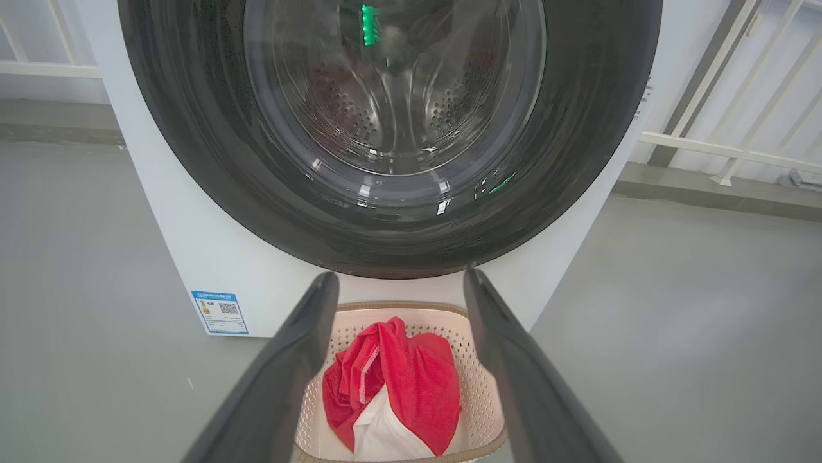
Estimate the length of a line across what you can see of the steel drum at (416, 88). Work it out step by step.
Actual span ≈ 25.5 cm
Edges: (282, 88), (503, 88)
Span in the image = 503 - 282 = 221 px
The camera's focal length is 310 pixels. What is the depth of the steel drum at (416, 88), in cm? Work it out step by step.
Distance from the camera = focal length · actual span / span in the image = 310 · 25.5 / 221 = 35.8 cm
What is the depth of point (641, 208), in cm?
134.8
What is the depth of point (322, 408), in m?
0.509
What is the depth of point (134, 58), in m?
0.272
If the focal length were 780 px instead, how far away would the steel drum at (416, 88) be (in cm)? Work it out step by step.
Distance from the camera = focal length · actual span / span in the image = 780 · 25.5 / 221 = 90.0 cm
